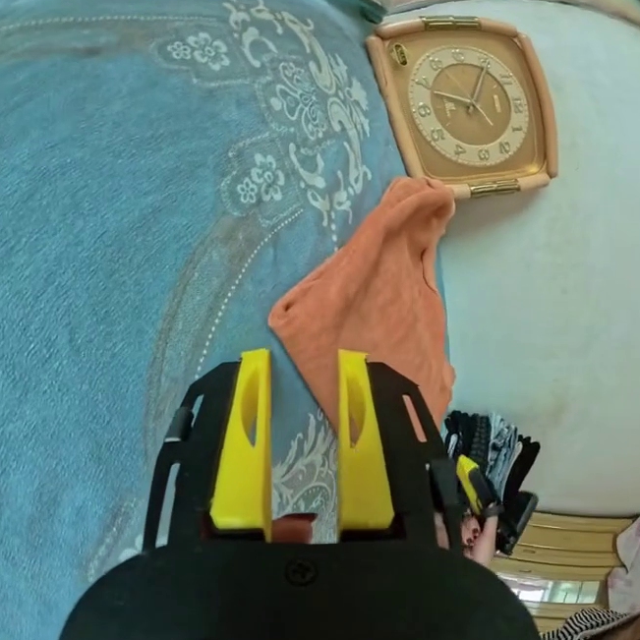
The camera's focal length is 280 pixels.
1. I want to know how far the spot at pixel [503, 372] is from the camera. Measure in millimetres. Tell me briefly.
It's about 1252mm away.
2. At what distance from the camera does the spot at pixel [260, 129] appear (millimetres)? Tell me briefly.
268mm or so.
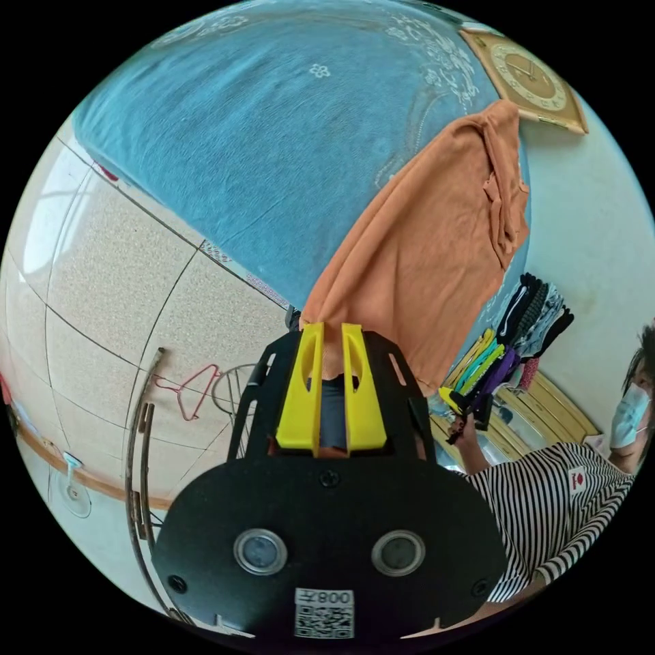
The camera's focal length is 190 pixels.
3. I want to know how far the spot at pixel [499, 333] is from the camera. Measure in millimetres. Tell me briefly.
It's about 1121mm away.
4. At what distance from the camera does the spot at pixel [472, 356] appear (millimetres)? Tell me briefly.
1052mm or so.
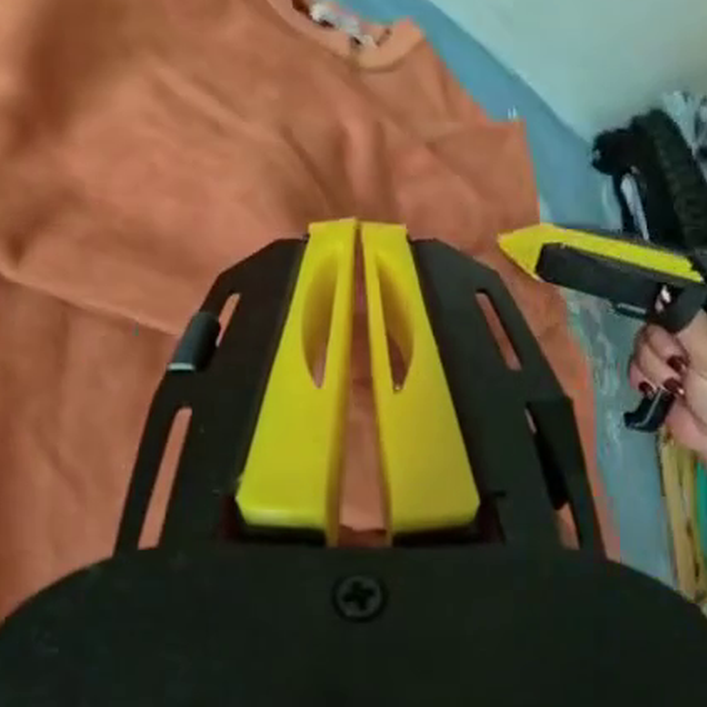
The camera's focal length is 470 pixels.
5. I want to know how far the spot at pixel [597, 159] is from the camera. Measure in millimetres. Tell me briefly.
It's about 1166mm away.
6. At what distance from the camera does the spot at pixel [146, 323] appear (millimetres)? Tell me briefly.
281mm or so.
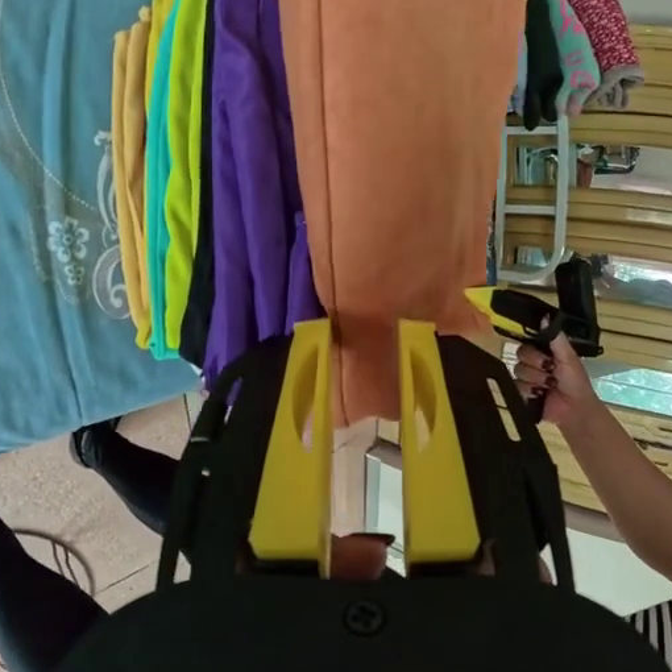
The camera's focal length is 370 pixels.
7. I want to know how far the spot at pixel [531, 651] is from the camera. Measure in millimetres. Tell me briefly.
It's about 38mm away.
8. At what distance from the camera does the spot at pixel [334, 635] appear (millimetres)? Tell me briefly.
44mm or so.
